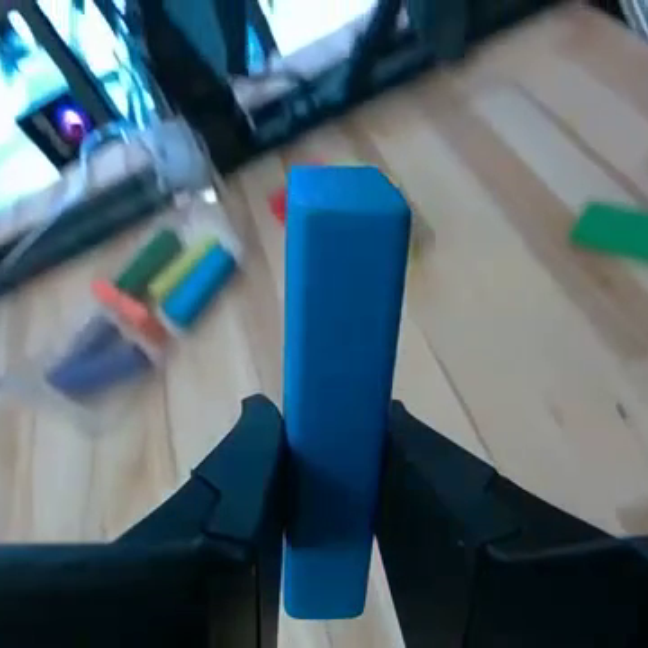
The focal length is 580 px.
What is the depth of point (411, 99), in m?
0.559
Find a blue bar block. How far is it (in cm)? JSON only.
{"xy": [348, 213], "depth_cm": 6.9}
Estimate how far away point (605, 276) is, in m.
0.373
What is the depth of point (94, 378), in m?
0.491
